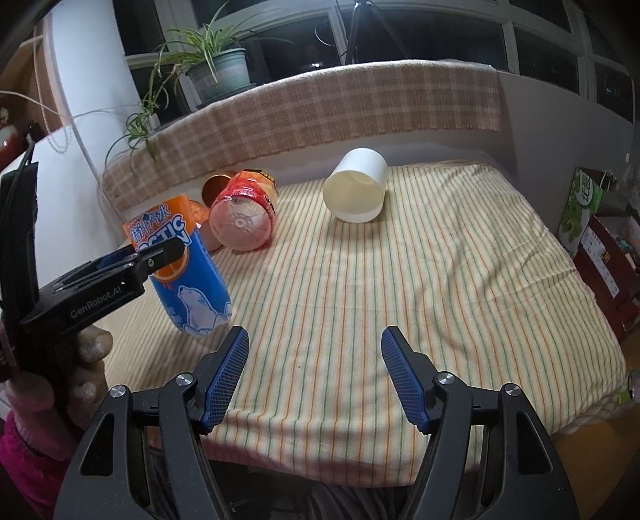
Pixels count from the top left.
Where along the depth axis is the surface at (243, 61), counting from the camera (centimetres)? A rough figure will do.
approx. 39 centimetres
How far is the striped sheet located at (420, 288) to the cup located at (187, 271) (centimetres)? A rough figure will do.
approx. 20 centimetres
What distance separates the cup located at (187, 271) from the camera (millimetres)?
approx. 172 millimetres
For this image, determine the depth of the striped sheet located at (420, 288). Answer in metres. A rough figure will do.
approx. 0.21 metres
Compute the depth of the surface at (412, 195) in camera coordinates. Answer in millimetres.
approx. 310 millimetres
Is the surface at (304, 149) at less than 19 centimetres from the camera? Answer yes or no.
no
